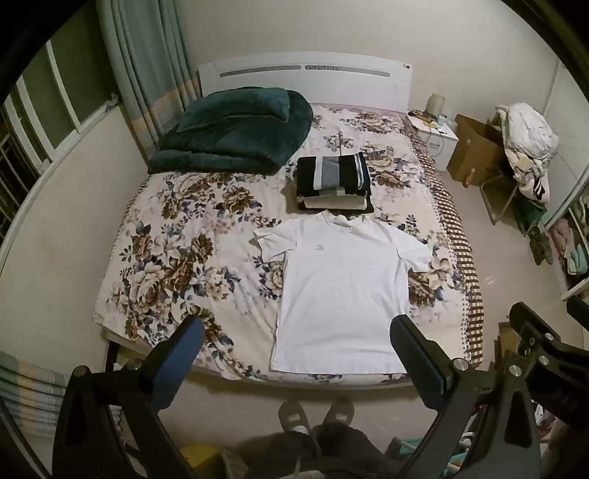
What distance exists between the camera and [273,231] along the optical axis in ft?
2.805

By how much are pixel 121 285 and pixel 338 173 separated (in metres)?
0.984

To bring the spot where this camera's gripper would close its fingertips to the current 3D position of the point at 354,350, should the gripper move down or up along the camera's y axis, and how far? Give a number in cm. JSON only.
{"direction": "down", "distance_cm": 27.2}

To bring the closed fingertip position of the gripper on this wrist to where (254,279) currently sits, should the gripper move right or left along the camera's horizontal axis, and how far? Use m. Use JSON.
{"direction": "left", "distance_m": 0.146}

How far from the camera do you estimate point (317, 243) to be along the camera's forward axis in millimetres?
826

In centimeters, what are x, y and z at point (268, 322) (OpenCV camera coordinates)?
(-9.2, 22.5, 67.3)

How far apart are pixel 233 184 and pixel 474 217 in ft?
6.324

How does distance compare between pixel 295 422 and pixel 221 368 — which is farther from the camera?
pixel 295 422

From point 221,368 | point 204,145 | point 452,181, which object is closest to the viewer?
point 221,368

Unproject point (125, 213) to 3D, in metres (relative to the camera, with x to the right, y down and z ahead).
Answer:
(-0.903, -0.189, 0.912)

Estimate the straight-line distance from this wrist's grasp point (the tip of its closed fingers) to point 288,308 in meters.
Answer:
0.582

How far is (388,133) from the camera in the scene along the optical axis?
1.289 meters

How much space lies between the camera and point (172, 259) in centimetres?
78.4

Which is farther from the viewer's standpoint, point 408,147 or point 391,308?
point 408,147

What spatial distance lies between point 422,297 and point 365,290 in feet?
0.695

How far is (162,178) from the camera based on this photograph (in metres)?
1.045

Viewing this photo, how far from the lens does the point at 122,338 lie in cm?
63.2

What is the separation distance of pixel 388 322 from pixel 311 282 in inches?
11.27

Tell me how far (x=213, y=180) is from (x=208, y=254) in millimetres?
430

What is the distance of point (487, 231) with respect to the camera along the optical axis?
1.451 meters

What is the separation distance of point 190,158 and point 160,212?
337 millimetres

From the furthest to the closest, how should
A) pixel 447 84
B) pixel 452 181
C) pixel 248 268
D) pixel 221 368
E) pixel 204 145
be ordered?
pixel 452 181 → pixel 447 84 → pixel 204 145 → pixel 248 268 → pixel 221 368

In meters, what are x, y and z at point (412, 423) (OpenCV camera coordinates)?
(0.586, 0.889, 0.786)

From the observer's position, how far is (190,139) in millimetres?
1017

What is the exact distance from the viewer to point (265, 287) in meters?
0.735

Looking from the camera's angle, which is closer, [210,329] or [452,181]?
[210,329]

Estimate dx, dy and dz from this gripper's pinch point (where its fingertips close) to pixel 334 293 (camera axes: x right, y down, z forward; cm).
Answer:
(11.7, 10.5, 58.2)
